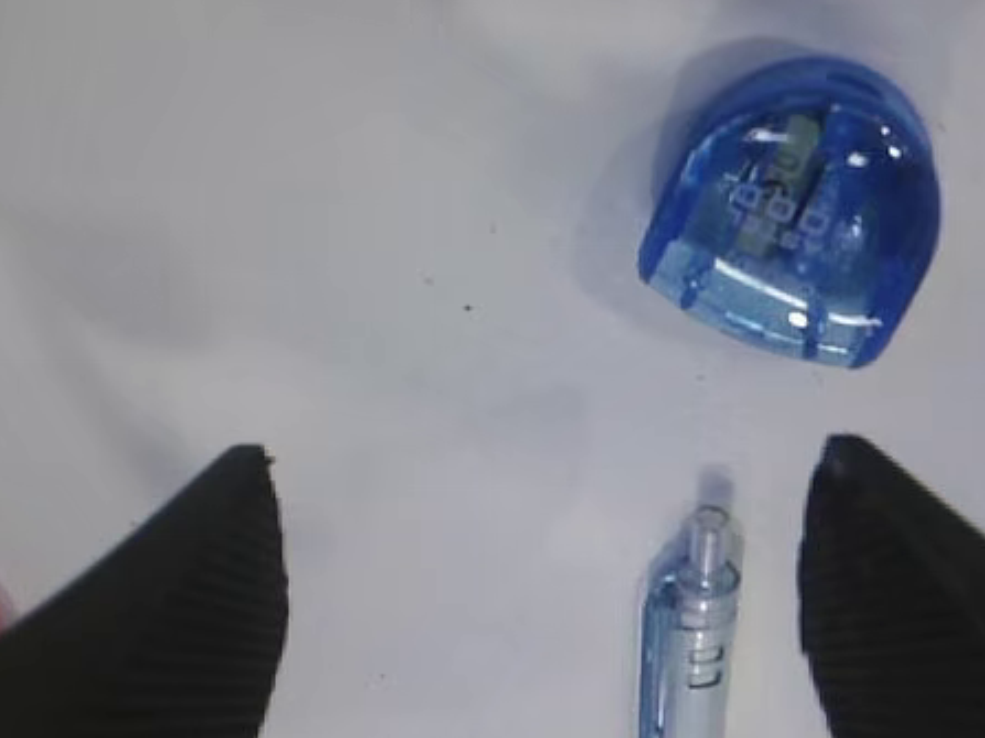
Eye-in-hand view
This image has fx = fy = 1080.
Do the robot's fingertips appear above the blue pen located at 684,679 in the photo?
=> yes
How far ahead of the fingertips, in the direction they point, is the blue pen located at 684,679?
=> 3.9 centimeters
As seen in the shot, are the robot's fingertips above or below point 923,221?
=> below
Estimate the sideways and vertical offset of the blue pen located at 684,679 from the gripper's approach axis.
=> 2.6 centimeters right; 7.2 centimeters down
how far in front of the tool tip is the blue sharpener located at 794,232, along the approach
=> 3.0 centimeters
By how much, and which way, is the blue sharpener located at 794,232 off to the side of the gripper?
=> 3.5 centimeters right
